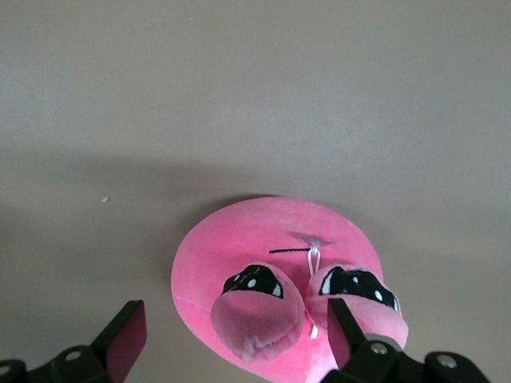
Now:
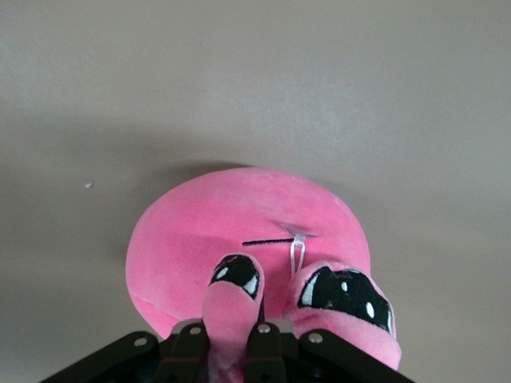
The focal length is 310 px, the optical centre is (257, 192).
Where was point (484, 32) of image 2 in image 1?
[483, 27]
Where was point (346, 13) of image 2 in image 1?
[344, 20]
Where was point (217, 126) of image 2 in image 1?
[226, 136]
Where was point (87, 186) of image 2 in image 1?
[105, 201]
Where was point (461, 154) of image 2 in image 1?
[472, 148]
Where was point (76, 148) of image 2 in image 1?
[94, 165]
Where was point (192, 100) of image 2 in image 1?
[201, 113]
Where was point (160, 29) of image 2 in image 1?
[168, 49]
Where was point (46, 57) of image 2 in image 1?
[67, 84]
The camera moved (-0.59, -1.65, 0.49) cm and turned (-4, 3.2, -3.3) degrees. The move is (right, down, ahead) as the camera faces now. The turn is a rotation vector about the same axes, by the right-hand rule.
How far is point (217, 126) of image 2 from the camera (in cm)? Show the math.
Same point in image 1: (226, 136)
Lens distortion: small
Without the rotation = (226, 136) rotated by (4, -3.2, 3.3) degrees = (212, 111)
Disparity in y = 111 - 126 = -15 px
Pixels from centre = 111 - 192 = -81 px
Depth = (focal length · move down - pixels from centre · move ahead) / disparity = (310 · (-1.65) - (-81) · 0.49) / (-15) = (-511.5 - (-39.69)) / (-15) = -471.81 / (-15) = 31.5 cm
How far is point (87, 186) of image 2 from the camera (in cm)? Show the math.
Same point in image 1: (105, 201)
Lens distortion: small
Without the rotation = (105, 201) rotated by (4, -3.2, 3.3) degrees = (83, 170)
Disparity in y = 170 - 186 = -16 px
Pixels from centre = 170 - 192 = -22 px
Depth = (focal length · move down - pixels from centre · move ahead) / disparity = (310 · (-1.65) - (-22) · 0.49) / (-16) = (-511.5 - (-10.78)) / (-16) = -500.72 / (-16) = 31.3 cm
